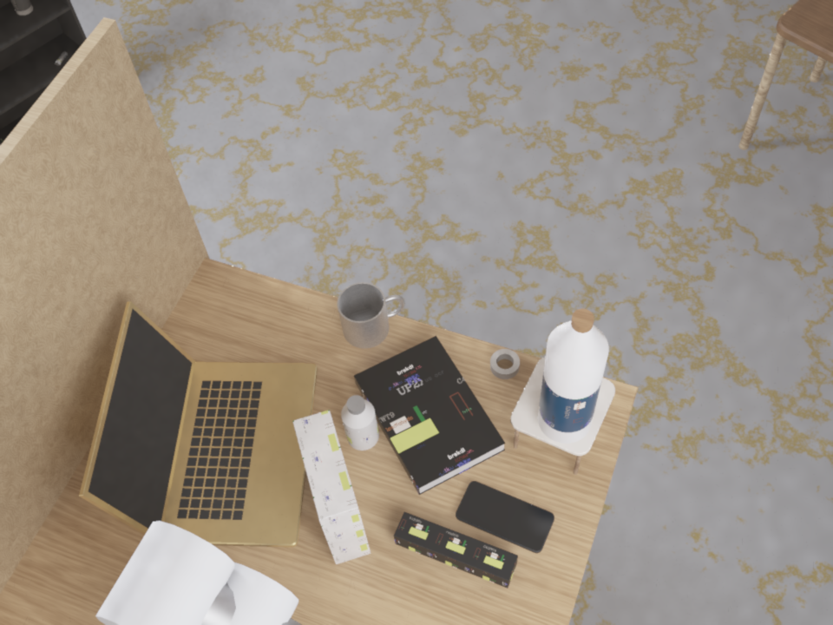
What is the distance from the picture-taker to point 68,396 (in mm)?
1584

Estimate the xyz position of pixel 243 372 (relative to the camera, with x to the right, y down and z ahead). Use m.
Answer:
(-0.318, 0.111, 1.747)

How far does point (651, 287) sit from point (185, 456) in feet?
4.687

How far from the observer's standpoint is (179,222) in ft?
5.812

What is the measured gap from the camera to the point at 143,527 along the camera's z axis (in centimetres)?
154.2

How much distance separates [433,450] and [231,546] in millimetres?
374

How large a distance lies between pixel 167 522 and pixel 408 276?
3.960ft

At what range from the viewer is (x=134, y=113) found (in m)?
1.534

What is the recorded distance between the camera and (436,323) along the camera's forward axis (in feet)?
8.390

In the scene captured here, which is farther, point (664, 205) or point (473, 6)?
point (473, 6)

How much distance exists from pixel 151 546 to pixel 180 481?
0.607 meters

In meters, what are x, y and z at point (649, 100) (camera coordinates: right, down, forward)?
(0.726, -0.661, 2.960)

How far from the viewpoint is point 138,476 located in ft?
5.080

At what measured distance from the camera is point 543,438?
5.067ft

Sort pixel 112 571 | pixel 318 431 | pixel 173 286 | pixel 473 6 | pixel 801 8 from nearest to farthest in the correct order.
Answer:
pixel 318 431 < pixel 112 571 < pixel 173 286 < pixel 801 8 < pixel 473 6

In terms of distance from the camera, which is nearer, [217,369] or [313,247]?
[217,369]

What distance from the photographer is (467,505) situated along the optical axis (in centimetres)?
159.2
